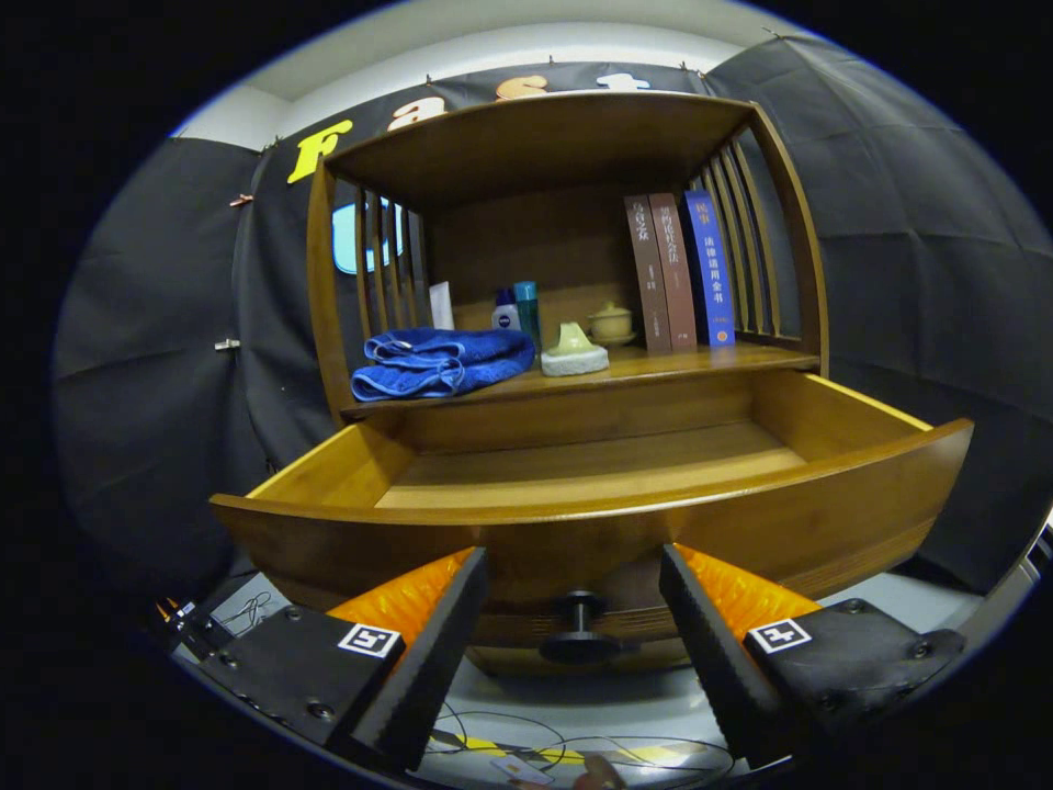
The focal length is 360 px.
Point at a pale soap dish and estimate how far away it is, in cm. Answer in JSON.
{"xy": [574, 351], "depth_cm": 37.7}
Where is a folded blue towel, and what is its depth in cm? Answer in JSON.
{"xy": [442, 362], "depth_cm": 35.5}
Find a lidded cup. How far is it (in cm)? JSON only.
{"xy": [612, 323], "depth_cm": 55.2}
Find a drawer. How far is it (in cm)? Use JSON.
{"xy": [578, 516], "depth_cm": 13.5}
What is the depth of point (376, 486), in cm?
37.1
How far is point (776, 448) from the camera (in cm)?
37.7
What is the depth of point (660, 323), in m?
0.49
